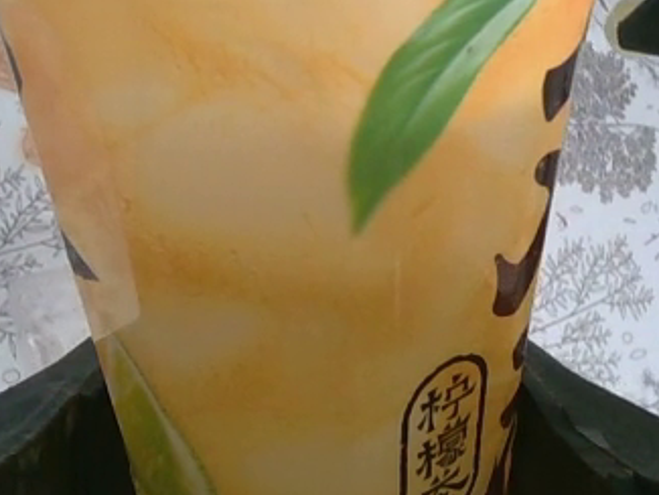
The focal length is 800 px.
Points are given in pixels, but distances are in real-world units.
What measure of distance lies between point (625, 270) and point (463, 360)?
1.269 feet

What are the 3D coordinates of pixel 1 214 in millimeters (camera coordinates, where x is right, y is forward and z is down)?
(-134, 320, -14)

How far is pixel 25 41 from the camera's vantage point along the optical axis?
6.7cm

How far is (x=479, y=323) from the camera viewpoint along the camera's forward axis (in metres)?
0.082

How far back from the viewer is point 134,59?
0.205ft

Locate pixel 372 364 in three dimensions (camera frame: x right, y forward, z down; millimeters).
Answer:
(4, 77, 11)

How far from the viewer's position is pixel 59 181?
0.075 m

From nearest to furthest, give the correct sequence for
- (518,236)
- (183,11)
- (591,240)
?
(183,11) < (518,236) < (591,240)

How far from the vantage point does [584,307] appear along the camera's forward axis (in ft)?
1.400

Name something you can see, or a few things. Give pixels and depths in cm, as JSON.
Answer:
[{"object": "upright yellow-orange bottle", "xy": [280, 138], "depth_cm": 6.4}]

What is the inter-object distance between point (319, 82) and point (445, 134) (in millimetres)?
12

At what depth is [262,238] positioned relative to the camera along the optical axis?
69 millimetres

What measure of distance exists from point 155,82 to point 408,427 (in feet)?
0.144

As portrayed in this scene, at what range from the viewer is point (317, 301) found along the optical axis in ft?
0.239

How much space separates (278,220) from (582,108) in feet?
1.327

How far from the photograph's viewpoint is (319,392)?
3.08 inches

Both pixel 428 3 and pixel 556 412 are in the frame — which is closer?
pixel 428 3

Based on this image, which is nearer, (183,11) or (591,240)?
(183,11)
